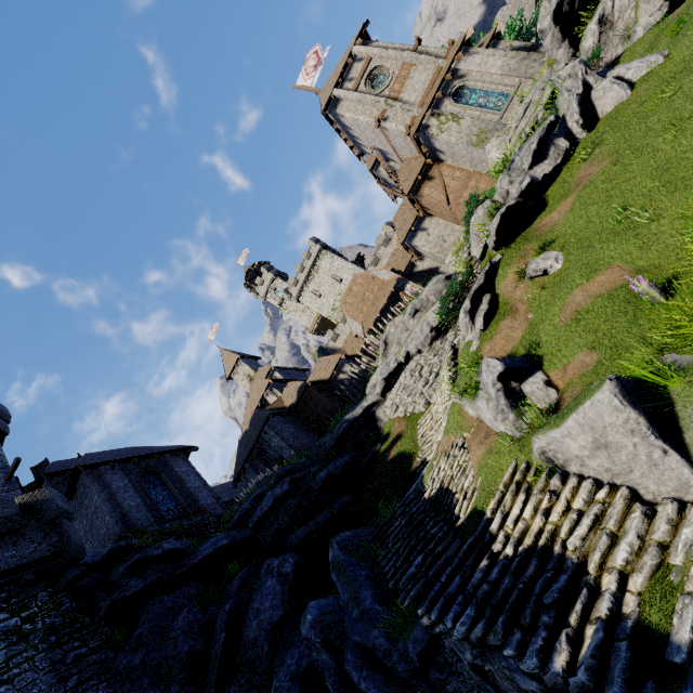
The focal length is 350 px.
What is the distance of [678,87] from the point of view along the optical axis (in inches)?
375

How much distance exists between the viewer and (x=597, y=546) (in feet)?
18.4

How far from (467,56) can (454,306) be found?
19.7m

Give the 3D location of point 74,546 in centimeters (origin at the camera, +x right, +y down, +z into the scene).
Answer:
(-1157, 849, 1472)

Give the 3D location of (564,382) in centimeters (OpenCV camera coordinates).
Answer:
(532, 88, 845)

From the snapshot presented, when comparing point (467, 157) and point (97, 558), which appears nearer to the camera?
point (97, 558)

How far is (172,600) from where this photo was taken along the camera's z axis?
14.1 m

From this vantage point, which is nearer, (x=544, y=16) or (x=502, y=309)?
(x=502, y=309)

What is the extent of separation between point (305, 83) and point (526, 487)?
1568 inches

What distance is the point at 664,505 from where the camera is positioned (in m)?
5.25

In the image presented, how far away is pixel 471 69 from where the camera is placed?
2266cm

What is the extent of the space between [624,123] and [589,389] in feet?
32.1

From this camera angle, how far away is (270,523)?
16.9 metres

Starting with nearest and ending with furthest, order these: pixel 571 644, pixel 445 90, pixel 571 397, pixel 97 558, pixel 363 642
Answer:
pixel 571 644 < pixel 571 397 < pixel 363 642 < pixel 97 558 < pixel 445 90

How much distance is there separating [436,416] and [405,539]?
19.6ft

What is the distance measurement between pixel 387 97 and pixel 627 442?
2842cm

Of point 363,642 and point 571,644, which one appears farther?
point 363,642

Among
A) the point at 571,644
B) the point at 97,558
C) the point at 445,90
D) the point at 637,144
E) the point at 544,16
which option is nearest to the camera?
the point at 571,644

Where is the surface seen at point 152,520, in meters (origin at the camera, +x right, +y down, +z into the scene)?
(-10.07, 9.00, 17.95)

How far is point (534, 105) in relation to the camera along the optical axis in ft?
61.6

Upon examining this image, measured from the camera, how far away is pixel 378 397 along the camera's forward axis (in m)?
21.1

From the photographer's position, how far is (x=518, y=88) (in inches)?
833

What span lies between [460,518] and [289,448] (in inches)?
749
